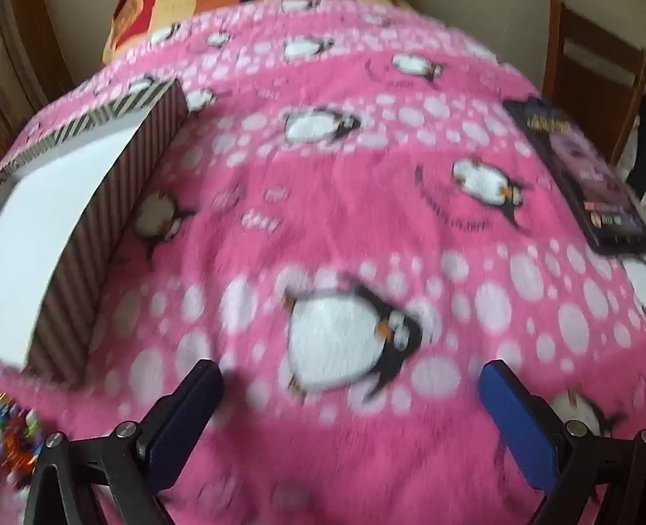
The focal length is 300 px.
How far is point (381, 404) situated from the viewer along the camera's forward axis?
0.326 feet

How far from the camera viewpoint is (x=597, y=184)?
0.135 meters

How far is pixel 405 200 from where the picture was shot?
152 millimetres

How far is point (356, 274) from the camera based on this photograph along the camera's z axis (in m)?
0.133

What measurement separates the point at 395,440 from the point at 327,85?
24.9cm

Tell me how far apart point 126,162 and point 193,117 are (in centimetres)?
9.8

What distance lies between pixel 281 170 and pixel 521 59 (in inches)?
29.59

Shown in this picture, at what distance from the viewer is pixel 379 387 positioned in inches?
4.08

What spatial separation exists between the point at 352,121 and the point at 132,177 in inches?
6.35

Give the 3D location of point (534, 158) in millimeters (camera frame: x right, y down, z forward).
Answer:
(141, -73, 160)

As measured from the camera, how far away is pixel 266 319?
127mm

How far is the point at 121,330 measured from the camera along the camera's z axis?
135 mm

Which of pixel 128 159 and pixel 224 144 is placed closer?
pixel 128 159

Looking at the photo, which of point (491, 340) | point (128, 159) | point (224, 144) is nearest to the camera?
point (491, 340)

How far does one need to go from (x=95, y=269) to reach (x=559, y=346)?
0.247 m

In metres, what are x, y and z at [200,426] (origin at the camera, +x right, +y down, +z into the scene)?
(-0.043, 0.056, 0.088)

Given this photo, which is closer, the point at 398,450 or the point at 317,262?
the point at 398,450

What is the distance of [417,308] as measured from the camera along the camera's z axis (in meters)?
0.119

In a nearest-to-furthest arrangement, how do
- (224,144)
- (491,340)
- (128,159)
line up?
(491,340)
(128,159)
(224,144)

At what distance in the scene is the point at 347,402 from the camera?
102 millimetres

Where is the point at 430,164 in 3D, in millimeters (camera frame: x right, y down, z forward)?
(62, -58, 164)

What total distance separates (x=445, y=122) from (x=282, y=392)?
192 mm

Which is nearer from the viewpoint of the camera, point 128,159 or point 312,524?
point 312,524
